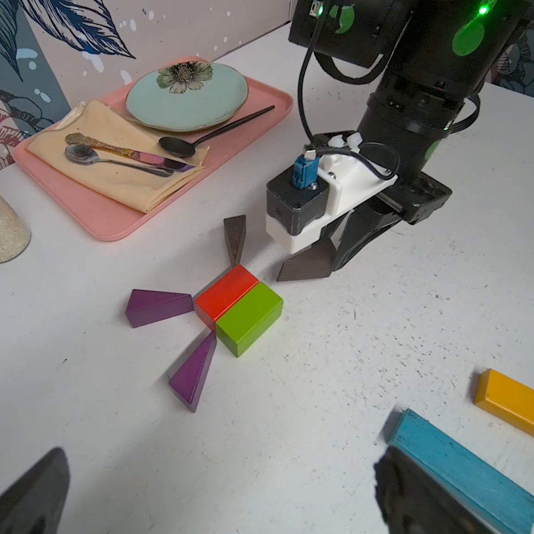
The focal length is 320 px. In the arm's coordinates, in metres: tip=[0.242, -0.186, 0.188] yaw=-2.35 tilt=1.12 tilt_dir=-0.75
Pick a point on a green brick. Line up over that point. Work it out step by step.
Green brick: pixel (243, 323)
Where the gripper would land: (235, 505)
Offset right in the picture ~ 0.011 m
Offset up in the picture ~ 0.125 m
Picture right, in the arm's axes = (cos(yaw), sin(yaw)) = (cos(-2.35), sin(-2.35)) = (-0.703, -0.711)
Picture up, in the arm's axes = (-sin(yaw), cos(yaw)) = (0.711, -0.703)
Move = offset right * picture right + offset up * picture up = 0.011 * (-0.703, -0.711) + 0.125 * (0.711, -0.703) = (0.081, -0.096) m
Target = tip + move = (0.242, -0.186) + (0.081, -0.096) = (0.323, -0.282) m
Length of the move = sqrt(0.081**2 + (-0.096)**2) = 0.126 m
Already lined up (within 0.02 m)? 0.126 >= 0.02, so no
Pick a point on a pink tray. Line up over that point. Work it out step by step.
Pink tray: pixel (110, 220)
Where the gripper would land: (235, 505)
Offset right in the picture ~ -0.149 m
Offset up in the picture ~ 0.280 m
Picture right, in the arm's axes = (cos(yaw), sin(yaw)) = (cos(-2.35), sin(-2.35)) = (-0.703, -0.711)
Picture up, in the arm's axes = (-sin(yaw), cos(yaw)) = (0.711, -0.703)
Move = offset right * picture right + offset up * picture up = -0.149 * (-0.703, -0.711) + 0.280 * (0.711, -0.703) = (0.304, -0.091) m
Target = tip + move = (0.242, -0.186) + (0.304, -0.091) = (0.546, -0.277) m
Length of the move = sqrt(0.304**2 + (-0.091)**2) = 0.317 m
Already lined up (within 0.02 m)? 0.317 >= 0.02, so no
